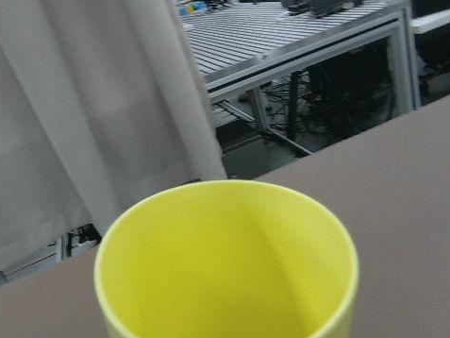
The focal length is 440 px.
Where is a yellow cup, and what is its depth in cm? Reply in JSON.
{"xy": [194, 291], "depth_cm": 16.1}
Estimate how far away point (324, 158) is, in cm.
43.2
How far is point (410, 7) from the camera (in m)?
1.34
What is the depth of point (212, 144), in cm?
103.5
